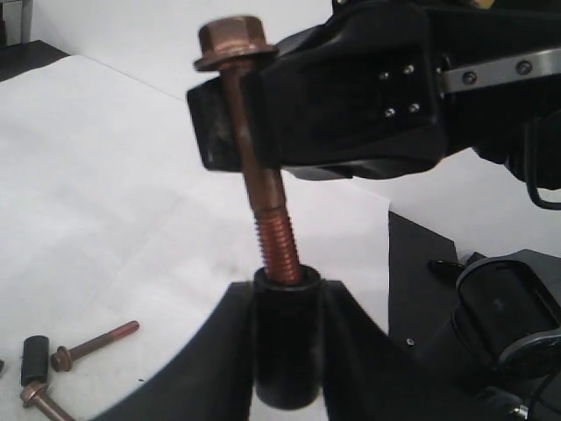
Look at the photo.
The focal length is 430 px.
From the lens, the copper-coloured bolt at x=249, y=167 is about 11 centimetres away.
By my estimate, the black sleeve at x=288, y=350 is 10 centimetres from the camera.
The additional distance from the camera to the spot at pixel x=297, y=231, beyond the spot at pixel x=228, y=67, is 49 centimetres.
The spot at pixel x=410, y=320 has a depth from the camera of 54 centimetres.
Comparing how far the spot at pixel x=164, y=328 and the spot at pixel x=377, y=51 are from the camera, the nearer is the spot at pixel x=377, y=51.
